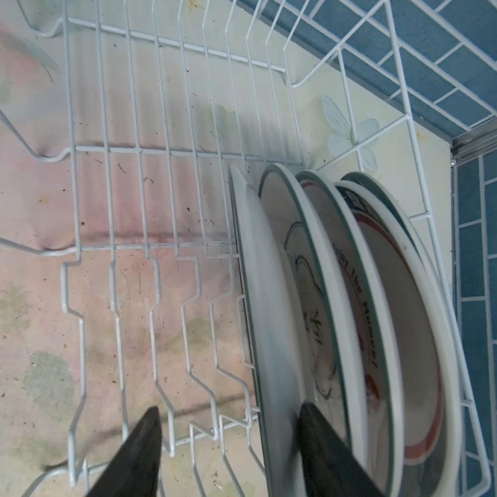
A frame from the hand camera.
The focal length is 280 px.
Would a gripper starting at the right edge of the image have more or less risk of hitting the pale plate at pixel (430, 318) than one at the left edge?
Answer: more
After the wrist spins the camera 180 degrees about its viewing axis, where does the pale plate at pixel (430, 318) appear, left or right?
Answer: left
